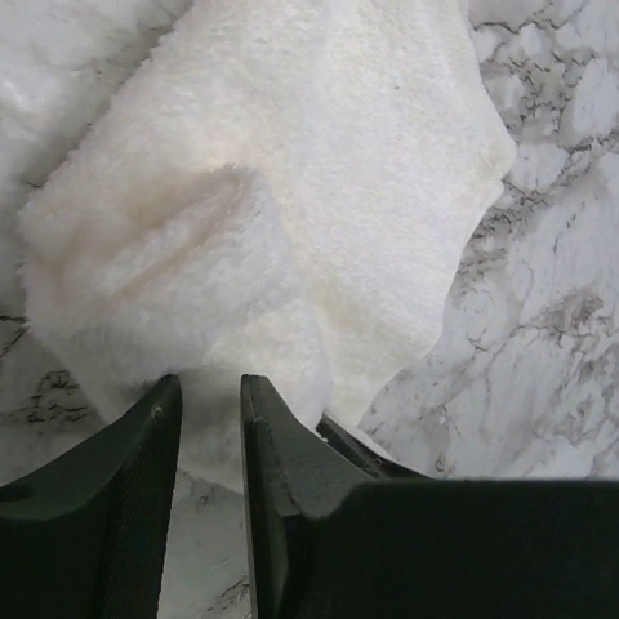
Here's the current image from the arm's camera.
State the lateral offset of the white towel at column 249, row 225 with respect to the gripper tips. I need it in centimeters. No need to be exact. right by 1 cm
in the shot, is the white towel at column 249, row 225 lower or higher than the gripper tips higher
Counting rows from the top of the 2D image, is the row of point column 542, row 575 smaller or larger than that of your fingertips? larger
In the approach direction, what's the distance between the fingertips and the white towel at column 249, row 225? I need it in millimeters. 30 mm
